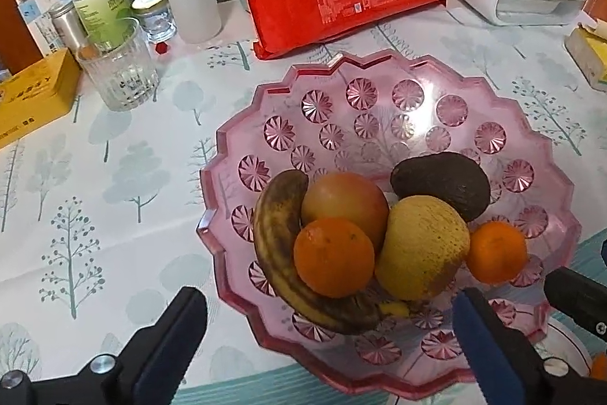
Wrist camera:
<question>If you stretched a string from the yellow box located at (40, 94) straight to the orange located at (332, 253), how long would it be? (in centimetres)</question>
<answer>~43 cm</answer>
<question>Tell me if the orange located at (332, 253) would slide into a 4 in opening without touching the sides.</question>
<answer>Yes.</answer>
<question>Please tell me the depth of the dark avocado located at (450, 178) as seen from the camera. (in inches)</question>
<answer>It's about 10 in away.</answer>
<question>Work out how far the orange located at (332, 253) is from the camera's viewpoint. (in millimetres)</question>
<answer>The camera is 181 mm from the orange located at (332, 253).</answer>
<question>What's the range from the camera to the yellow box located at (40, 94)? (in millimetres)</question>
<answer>Depth: 329 mm.</answer>
